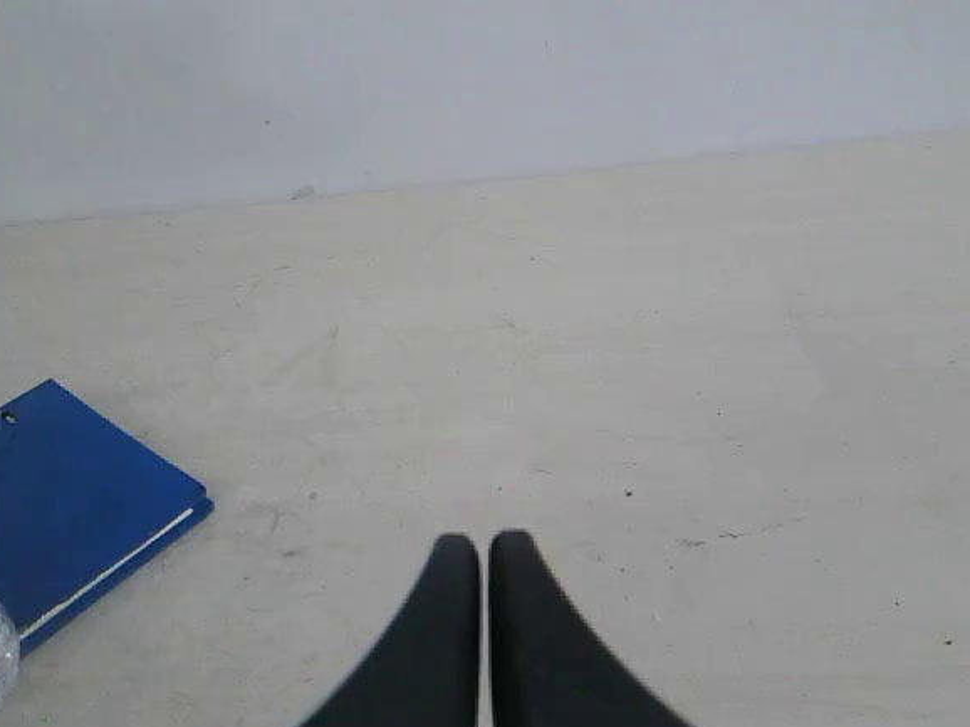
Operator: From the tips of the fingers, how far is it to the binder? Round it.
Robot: Estimated at 14 inches.
